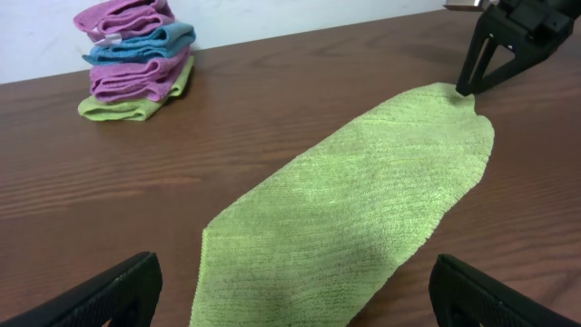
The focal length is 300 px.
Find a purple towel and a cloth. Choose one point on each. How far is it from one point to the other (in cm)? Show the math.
Purple towel: pixel (128, 17), depth ≈ 39.0 cm
Cloth: pixel (310, 242), depth ≈ 25.2 cm
Gap across the image ≈ 35.1 cm
Depth gap = 39.0 − 25.2 = 13.8 cm
Distance = √(gap across the image² + depth gap²) = √(35.1² + 13.8²) = 37.7 cm
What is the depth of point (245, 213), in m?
0.277
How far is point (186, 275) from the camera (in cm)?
24.2
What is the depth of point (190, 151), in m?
0.355
